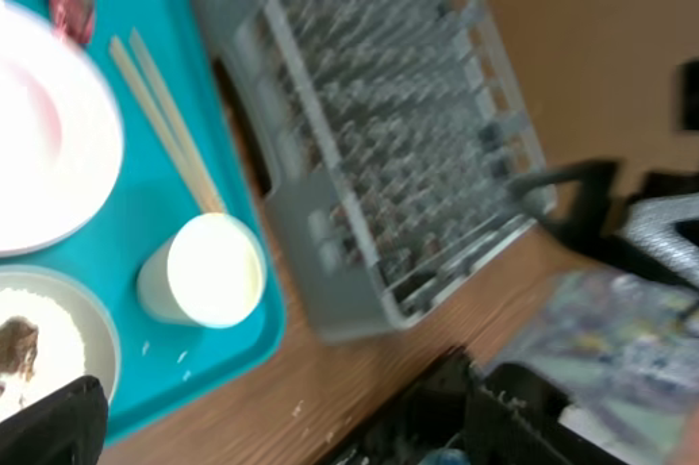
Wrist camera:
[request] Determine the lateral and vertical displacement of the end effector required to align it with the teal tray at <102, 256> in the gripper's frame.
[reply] left by 14.5cm, then down by 8.6cm
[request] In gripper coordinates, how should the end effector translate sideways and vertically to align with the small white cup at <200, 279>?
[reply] left by 6.0cm, then down by 8.2cm
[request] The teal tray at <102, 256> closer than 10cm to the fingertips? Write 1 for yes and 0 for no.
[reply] 0
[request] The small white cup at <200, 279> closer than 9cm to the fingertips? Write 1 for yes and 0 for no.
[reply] 0
